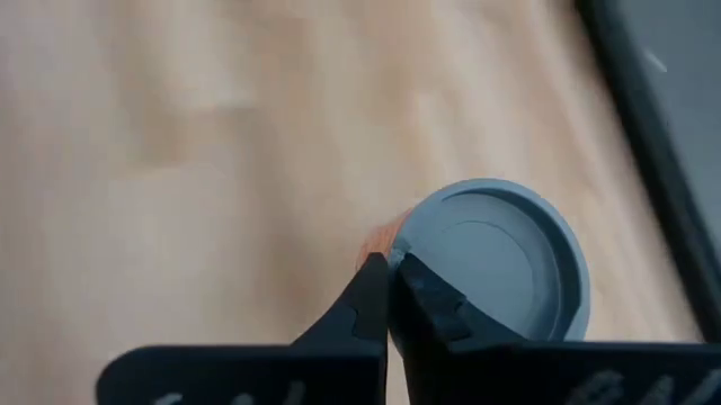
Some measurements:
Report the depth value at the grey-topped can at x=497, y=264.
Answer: Its depth is about 121 millimeters.
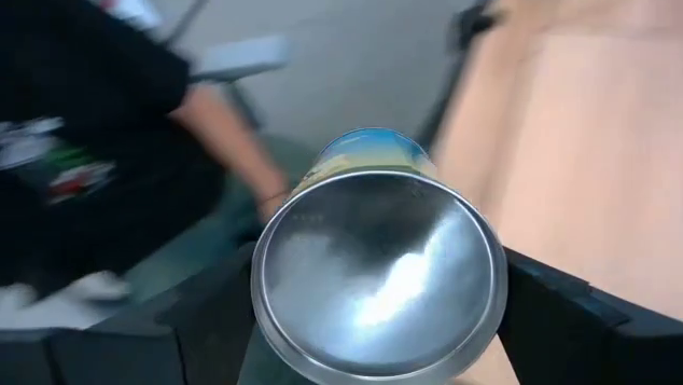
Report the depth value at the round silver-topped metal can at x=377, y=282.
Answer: Its depth is about 99 millimeters.
